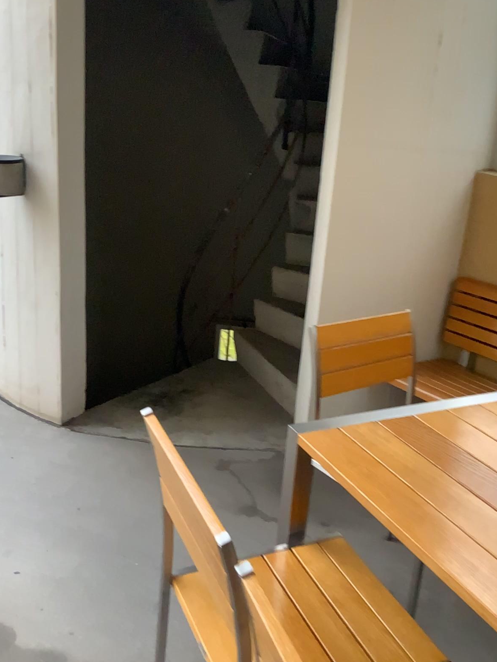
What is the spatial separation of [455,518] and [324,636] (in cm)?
36

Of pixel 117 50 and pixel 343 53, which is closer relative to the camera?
pixel 343 53

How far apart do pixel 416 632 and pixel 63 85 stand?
2314 mm

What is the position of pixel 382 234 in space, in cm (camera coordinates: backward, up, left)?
(-279, 40, -56)

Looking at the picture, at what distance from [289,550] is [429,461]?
1.34 feet

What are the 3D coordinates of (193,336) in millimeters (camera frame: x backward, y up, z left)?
(-4035, -34, 324)

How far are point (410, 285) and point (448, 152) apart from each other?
1.95 ft

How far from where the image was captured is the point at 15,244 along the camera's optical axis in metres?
3.01

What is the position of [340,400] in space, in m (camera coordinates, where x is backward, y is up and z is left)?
(-2.29, -0.23, -0.31)

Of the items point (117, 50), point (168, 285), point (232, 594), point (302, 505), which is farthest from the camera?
point (117, 50)

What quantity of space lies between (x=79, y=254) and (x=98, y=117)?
2.12 metres

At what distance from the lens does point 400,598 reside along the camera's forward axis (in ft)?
7.33

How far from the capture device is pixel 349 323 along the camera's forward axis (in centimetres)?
215

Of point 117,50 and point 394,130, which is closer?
point 394,130

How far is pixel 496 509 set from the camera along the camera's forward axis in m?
1.33

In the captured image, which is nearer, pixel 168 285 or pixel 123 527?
pixel 123 527

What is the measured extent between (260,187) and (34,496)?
2320 mm

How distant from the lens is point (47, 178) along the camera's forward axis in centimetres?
274

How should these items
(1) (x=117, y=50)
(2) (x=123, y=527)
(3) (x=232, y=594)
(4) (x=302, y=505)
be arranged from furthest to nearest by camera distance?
(1) (x=117, y=50)
(2) (x=123, y=527)
(4) (x=302, y=505)
(3) (x=232, y=594)

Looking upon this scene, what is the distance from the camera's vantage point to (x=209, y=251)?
3.94 m

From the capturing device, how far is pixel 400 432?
64.2 inches

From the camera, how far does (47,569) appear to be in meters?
2.16

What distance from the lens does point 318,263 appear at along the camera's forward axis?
8.93 ft
